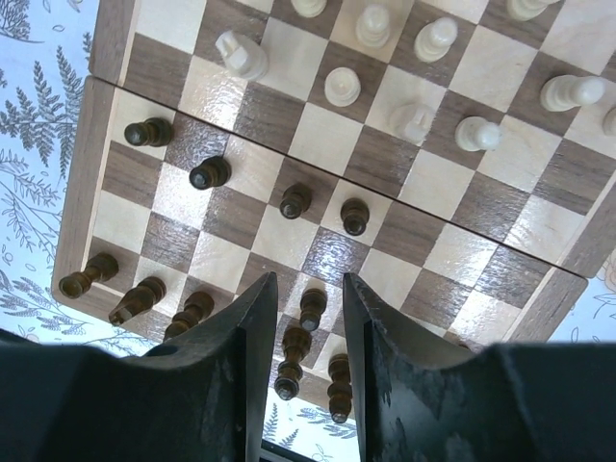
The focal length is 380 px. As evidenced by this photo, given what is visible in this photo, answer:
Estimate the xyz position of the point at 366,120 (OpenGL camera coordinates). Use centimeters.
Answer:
(2.7, 5.7, -18.7)

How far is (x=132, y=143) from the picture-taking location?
17.7cm

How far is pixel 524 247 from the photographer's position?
199 millimetres

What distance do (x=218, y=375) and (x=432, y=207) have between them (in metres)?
0.159

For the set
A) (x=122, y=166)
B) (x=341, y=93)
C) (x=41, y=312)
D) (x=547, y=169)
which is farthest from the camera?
(x=41, y=312)

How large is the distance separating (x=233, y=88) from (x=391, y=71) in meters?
0.078

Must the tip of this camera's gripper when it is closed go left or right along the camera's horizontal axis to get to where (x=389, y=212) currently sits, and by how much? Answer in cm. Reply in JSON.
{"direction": "right", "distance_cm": 4.3}

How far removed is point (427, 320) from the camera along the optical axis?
0.715 ft

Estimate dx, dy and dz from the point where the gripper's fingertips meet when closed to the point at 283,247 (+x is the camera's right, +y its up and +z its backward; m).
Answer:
(-0.014, 0.012, -0.064)

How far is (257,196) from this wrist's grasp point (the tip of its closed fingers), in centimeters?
7.4

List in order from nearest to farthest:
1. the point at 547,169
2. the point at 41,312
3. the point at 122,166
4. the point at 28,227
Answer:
1. the point at 547,169
2. the point at 122,166
3. the point at 28,227
4. the point at 41,312

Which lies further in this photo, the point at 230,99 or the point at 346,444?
the point at 346,444

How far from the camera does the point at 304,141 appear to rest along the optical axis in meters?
0.193

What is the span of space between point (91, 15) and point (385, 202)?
0.638ft

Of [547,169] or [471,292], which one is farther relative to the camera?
[471,292]

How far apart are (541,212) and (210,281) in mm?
186

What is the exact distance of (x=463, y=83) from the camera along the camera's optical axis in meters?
0.178

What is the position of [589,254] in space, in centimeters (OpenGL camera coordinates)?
(14.7, -1.0, -19.7)

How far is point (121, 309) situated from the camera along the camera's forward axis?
0.194m

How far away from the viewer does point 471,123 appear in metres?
0.174

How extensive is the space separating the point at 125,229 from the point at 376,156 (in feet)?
0.490

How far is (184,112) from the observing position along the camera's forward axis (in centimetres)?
19.5

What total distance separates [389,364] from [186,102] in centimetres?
17.5

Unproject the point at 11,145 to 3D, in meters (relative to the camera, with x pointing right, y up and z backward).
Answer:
(-0.192, 0.057, -0.238)

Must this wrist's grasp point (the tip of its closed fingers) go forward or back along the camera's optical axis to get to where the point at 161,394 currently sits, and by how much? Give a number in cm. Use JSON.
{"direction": "back", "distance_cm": 10.2}

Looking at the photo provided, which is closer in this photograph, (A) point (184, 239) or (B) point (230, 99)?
(B) point (230, 99)

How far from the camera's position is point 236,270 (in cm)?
22.1
